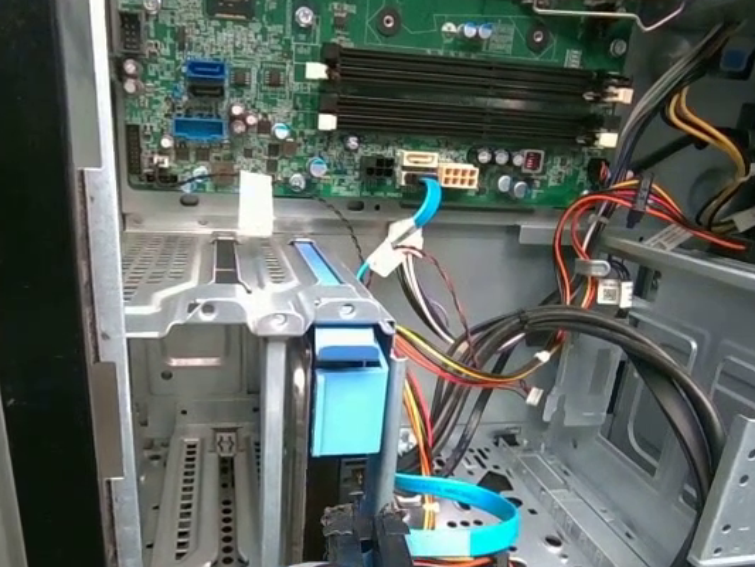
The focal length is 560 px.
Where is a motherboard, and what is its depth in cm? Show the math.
Position in the image: (340, 88)
Edge pixels: (121, 94), (626, 94)
Size in pixels = 626 − 121 = 505 px
Real size ≈ 23.8 cm
Depth = focal length × real size ÷ size in pixels = 560 × 23.8 ÷ 505 = 26.4 cm
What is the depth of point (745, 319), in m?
0.22
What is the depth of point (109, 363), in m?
0.13
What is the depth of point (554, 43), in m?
0.27
